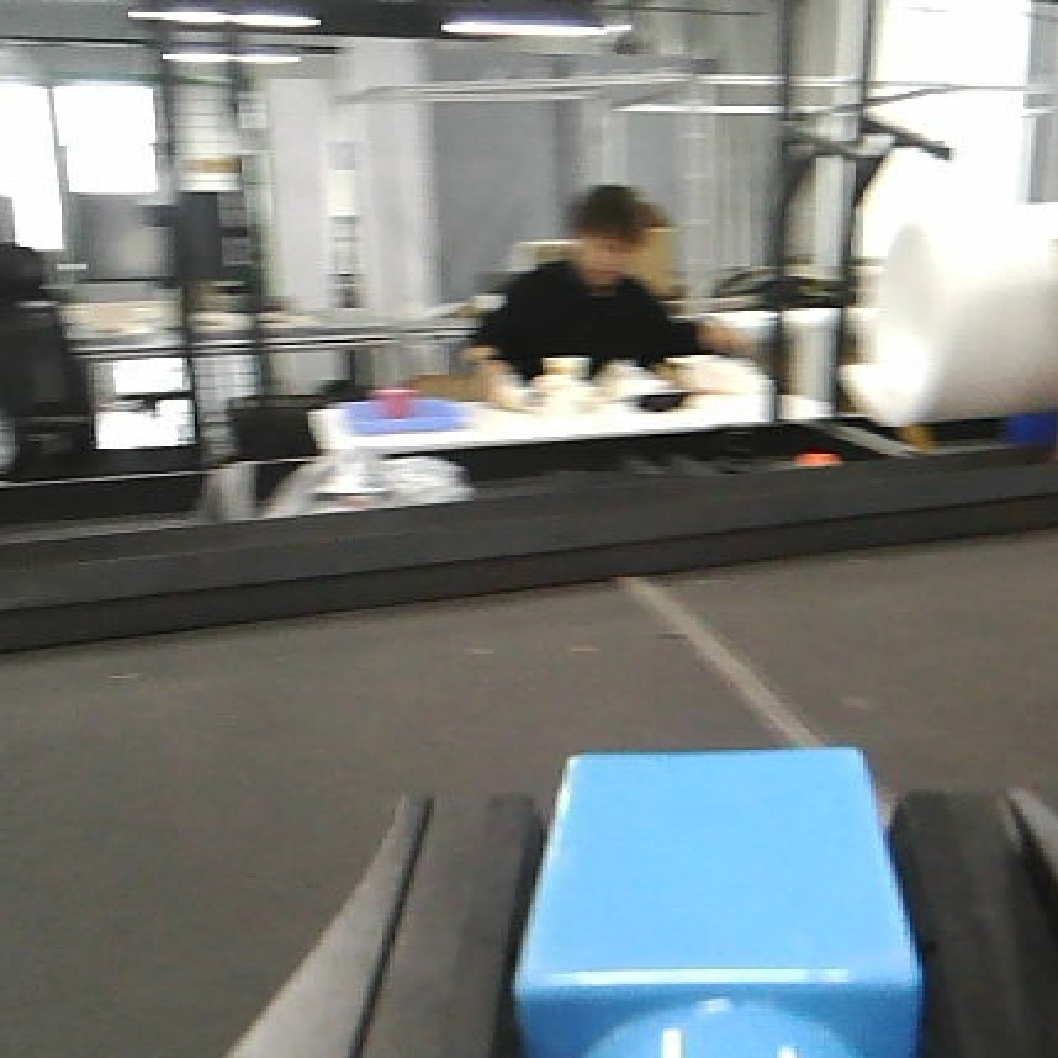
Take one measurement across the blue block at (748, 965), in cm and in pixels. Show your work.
Physical size ≈ 2.8 cm
Edge pixels: (519, 965), (921, 965)
Size in the image = 921 − 519 = 402 px
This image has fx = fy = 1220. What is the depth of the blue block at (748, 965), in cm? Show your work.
Depth = focal length × physical size / size in the image = 1220 × 2.8 / 402 = 8.5 cm
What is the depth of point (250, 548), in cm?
118.6
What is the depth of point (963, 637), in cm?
112.7
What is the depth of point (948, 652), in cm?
108.8
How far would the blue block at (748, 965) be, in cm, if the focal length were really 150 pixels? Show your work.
Depth = focal length × physical size / size in the image = 150 × 2.8 / 402 = 1.0 cm
